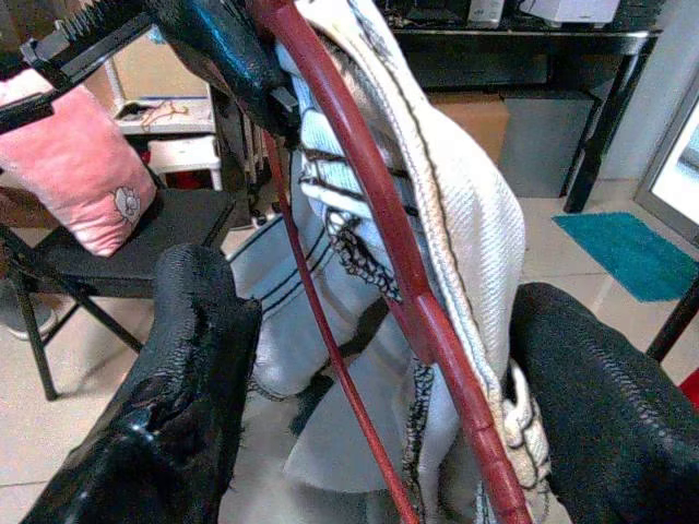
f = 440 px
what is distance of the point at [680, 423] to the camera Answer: Estimated at 5.7 cm.
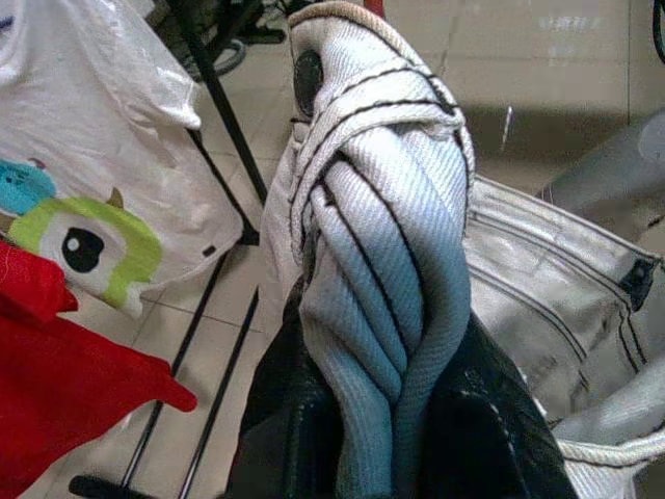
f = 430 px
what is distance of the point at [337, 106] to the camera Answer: Estimated at 6.8 cm.
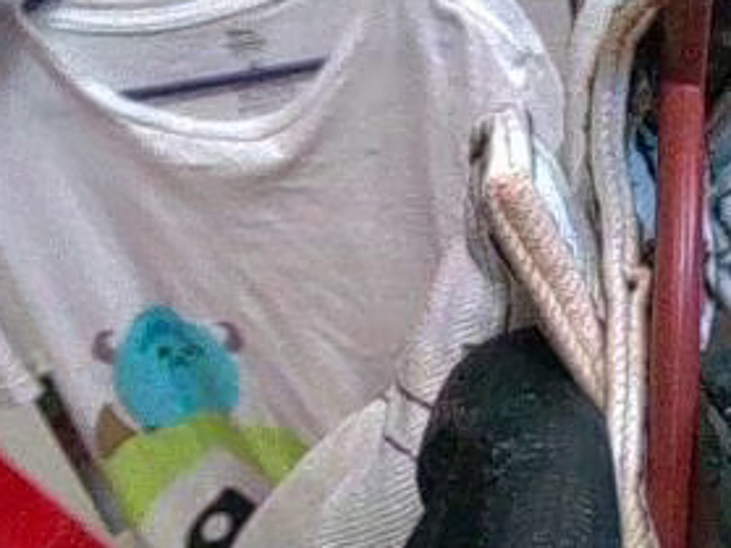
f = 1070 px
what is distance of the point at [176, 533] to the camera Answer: Estimated at 75.5 cm.
